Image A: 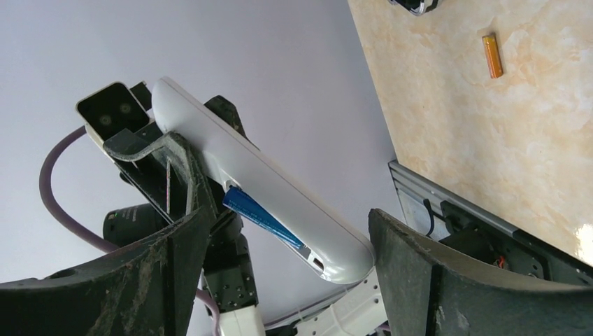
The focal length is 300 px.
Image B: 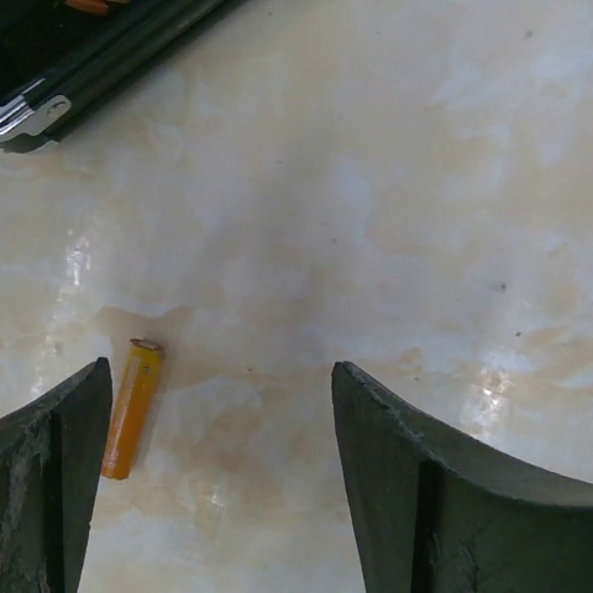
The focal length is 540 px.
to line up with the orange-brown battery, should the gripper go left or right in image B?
left
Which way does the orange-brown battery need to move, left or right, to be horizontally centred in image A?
left
